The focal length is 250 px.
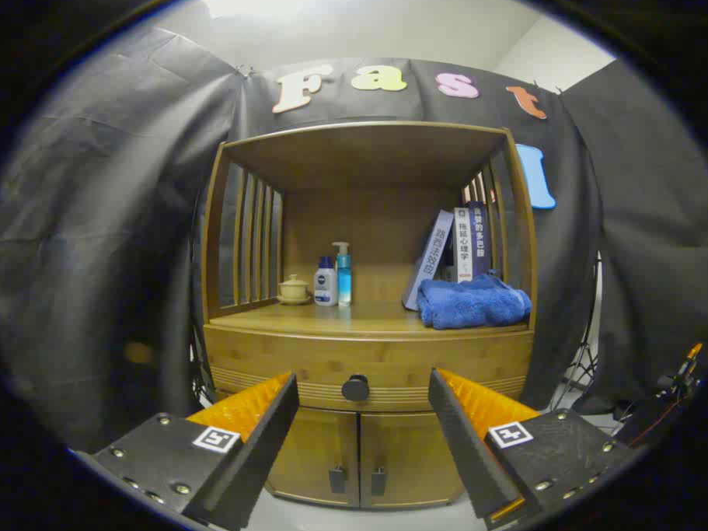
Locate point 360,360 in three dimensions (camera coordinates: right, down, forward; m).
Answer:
(0.008, 0.150, 0.329)

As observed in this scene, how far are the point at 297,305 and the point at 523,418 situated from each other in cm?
58.2

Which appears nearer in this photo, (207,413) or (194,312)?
(207,413)

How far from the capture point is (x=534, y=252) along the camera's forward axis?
0.312 meters

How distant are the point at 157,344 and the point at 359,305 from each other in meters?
0.648

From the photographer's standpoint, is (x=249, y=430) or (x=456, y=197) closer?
(x=249, y=430)

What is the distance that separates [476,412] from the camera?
0.274 ft

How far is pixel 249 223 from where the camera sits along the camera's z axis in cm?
52.9

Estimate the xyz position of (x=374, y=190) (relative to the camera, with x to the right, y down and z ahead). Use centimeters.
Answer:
(5.6, -24.8, 70.7)

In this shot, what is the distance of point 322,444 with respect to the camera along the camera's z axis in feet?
1.088

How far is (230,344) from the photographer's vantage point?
0.355 metres

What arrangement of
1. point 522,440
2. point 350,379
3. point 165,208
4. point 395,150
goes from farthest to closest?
point 165,208 > point 395,150 > point 350,379 > point 522,440

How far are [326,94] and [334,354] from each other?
1.061 metres

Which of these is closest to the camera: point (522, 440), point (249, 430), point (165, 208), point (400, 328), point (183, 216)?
point (522, 440)

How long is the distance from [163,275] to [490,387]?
0.881 meters

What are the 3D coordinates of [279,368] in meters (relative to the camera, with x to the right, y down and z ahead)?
(-0.114, 0.175, 0.343)

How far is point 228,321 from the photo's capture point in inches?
15.44

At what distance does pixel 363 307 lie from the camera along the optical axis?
0.580m

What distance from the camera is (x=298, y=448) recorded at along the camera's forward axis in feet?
1.107

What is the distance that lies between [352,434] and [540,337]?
2.627 feet

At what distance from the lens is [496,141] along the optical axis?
368 millimetres

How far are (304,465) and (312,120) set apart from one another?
1163 millimetres

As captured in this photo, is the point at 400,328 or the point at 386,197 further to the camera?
the point at 386,197
